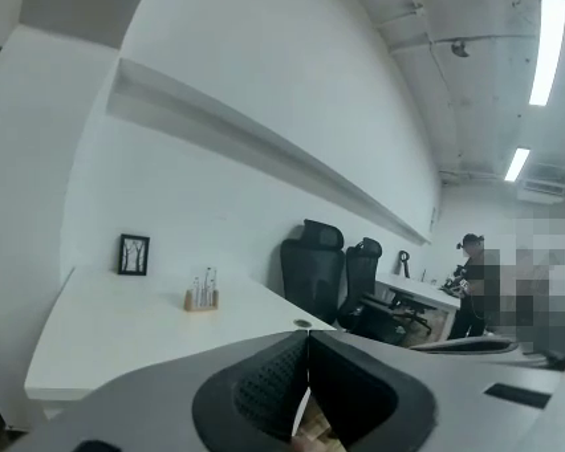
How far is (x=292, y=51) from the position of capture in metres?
0.830

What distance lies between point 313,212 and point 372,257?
731 millimetres

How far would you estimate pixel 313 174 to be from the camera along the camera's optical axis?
1286 mm

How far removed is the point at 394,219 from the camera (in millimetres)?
2087

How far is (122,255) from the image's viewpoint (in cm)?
66.3

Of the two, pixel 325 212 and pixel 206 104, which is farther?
pixel 325 212

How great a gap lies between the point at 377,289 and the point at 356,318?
58.8 cm

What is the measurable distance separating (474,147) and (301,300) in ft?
12.018

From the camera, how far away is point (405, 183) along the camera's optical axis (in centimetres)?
199.5

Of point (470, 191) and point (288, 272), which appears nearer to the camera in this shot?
point (288, 272)

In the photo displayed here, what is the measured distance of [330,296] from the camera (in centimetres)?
130.3

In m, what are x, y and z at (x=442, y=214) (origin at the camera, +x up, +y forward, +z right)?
(0.276, 3.415, 3.321)

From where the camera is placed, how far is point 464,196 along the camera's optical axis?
3134 millimetres

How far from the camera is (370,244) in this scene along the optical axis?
1584mm

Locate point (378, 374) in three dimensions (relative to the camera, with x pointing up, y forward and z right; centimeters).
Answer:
(-5.3, 5.6, 3.3)

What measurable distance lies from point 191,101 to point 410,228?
2.802 m

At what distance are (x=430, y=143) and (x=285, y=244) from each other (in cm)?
325.5

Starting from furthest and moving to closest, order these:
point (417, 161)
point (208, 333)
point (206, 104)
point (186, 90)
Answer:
point (417, 161) > point (206, 104) > point (186, 90) > point (208, 333)

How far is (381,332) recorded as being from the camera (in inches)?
48.27

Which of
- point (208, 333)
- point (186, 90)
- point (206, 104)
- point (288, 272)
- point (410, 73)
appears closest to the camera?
point (208, 333)

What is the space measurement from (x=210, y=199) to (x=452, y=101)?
117.02 inches

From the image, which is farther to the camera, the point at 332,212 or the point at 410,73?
the point at 410,73

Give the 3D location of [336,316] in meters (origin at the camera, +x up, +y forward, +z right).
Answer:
(-0.674, 1.368, 0.389)
